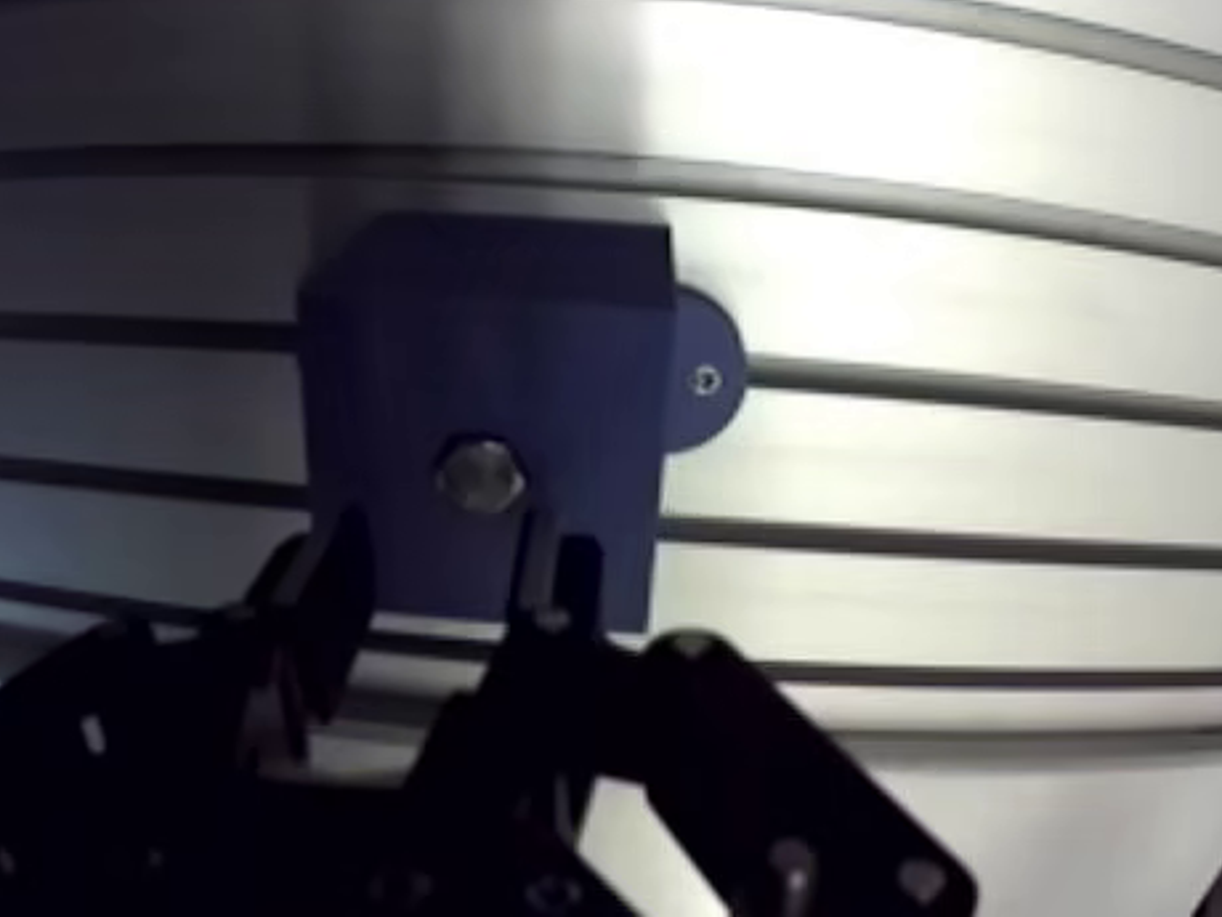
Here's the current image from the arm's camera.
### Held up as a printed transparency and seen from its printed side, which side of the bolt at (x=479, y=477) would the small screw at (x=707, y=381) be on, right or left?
right

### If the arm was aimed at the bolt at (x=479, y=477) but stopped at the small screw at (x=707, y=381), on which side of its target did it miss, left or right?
right

